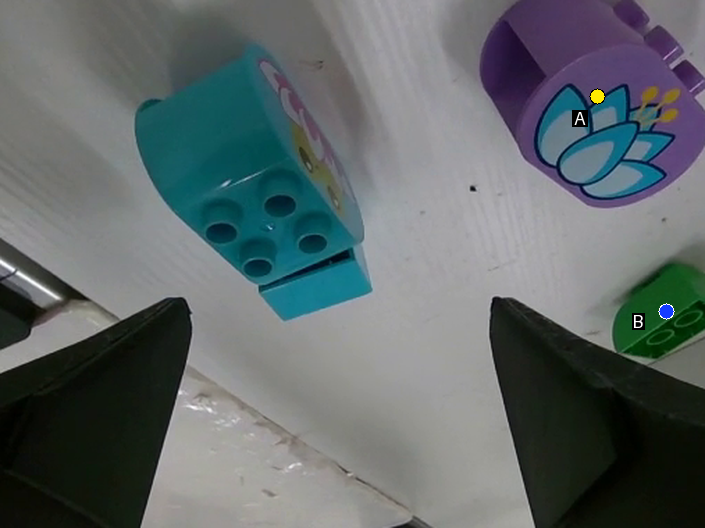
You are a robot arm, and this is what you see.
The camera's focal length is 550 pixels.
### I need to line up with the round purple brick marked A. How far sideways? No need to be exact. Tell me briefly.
My estimate is 6 cm to the right.

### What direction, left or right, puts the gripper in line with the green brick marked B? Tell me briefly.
Easy: right.

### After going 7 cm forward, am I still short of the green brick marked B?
No.

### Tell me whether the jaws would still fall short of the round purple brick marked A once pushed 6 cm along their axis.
No.

